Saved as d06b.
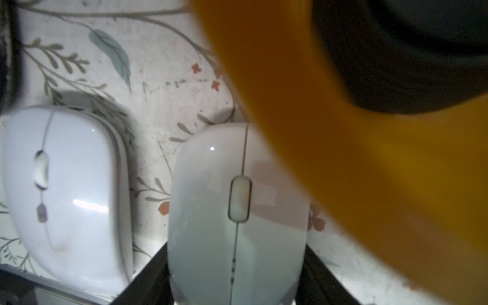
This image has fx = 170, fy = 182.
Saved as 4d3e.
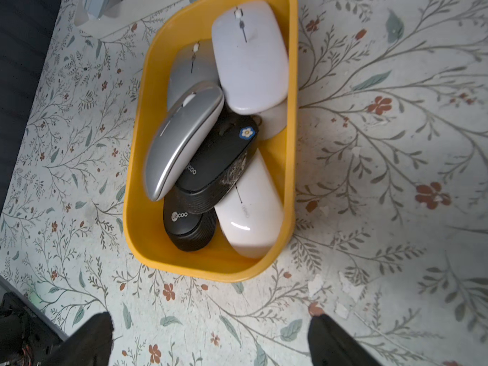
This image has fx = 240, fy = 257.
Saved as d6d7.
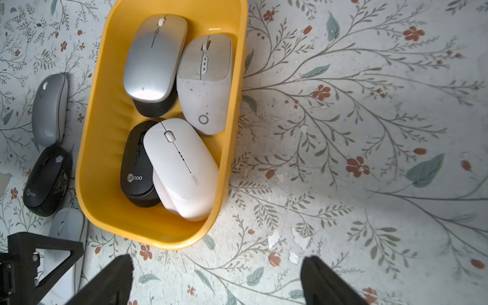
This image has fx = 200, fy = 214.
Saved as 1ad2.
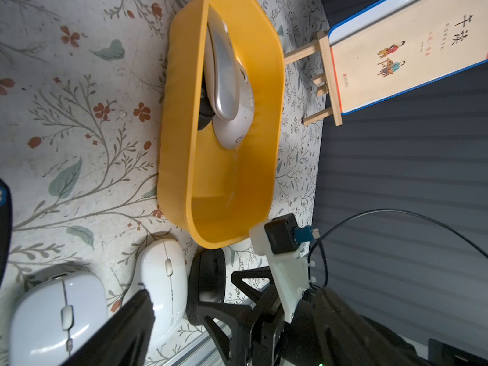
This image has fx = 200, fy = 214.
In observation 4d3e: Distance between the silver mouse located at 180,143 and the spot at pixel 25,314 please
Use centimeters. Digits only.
43.0
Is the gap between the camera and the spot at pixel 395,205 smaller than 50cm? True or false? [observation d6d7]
true
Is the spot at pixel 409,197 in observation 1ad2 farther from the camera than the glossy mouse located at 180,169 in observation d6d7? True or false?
true
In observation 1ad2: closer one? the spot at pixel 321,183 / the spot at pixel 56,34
spot at pixel 56,34
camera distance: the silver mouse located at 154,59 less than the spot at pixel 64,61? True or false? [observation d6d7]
true
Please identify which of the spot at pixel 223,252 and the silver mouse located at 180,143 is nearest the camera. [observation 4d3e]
silver mouse located at 180,143
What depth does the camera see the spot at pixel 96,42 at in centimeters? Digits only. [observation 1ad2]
15.3
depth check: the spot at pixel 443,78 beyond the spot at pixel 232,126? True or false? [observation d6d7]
true
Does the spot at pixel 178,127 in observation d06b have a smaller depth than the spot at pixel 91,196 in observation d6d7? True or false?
true
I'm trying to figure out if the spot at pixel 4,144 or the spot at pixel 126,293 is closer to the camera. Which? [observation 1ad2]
spot at pixel 4,144
